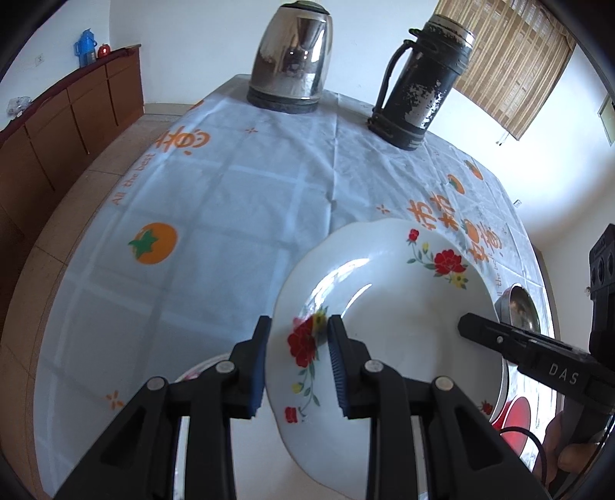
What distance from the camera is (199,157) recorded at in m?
0.288

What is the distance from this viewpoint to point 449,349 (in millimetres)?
144

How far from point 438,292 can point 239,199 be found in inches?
9.11

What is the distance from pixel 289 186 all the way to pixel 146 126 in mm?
2142

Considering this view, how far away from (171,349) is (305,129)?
0.399m

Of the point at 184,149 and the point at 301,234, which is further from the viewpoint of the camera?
the point at 184,149

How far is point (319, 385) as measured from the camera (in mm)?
109

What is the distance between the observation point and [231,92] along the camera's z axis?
0.411 meters

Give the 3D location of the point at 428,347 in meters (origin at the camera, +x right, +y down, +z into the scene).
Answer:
(0.093, 0.062, 0.145)

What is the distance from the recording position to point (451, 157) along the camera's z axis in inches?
20.38

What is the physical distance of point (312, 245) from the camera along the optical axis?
0.258 m

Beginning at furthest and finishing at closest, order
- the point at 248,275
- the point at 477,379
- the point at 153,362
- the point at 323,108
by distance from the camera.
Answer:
the point at 323,108 → the point at 248,275 → the point at 153,362 → the point at 477,379

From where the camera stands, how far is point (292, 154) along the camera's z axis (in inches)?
13.04

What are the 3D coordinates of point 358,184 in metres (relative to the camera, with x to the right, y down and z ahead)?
(0.086, -0.117, 0.331)

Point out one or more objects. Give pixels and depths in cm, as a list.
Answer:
- tablecloth (231, 185): 27.5 cm

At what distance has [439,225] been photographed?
1.112 ft

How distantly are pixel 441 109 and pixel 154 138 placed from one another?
2.267 metres

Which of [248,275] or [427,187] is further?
[427,187]
